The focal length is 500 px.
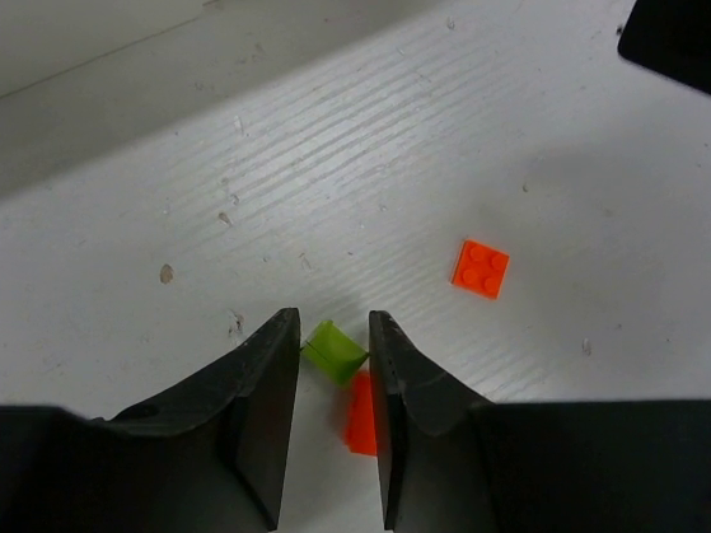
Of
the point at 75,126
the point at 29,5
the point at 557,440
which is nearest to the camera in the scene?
the point at 557,440

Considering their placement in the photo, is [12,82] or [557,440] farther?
[12,82]

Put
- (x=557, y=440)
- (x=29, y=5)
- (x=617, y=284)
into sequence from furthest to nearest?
(x=617, y=284) → (x=29, y=5) → (x=557, y=440)

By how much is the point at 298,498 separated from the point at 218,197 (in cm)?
9.6

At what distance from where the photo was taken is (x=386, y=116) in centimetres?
16.8

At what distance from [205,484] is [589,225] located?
16.1cm

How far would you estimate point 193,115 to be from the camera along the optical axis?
157 mm

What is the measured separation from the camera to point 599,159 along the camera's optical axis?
0.180 m

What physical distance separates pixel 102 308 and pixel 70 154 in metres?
0.048

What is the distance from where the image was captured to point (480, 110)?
174 mm

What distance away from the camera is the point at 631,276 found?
17.8cm

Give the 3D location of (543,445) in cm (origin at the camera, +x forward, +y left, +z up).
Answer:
(3.2, -1.2, -1.2)

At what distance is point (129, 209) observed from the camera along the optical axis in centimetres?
15.1

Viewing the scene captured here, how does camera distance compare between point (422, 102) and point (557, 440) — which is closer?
point (557, 440)

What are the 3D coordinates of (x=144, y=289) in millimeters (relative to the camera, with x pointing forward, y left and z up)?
(150, 64, -7)

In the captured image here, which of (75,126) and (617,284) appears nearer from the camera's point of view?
(75,126)

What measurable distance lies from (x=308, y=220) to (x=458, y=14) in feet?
0.303

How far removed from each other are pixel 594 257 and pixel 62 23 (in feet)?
0.606

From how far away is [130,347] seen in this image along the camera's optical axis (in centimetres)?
14.8

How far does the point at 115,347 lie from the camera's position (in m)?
0.147

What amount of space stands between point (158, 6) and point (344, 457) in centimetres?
15.3

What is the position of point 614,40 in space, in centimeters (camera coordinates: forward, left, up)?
(18.6, -9.8, 8.6)

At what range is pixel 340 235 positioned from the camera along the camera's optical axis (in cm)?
16.2
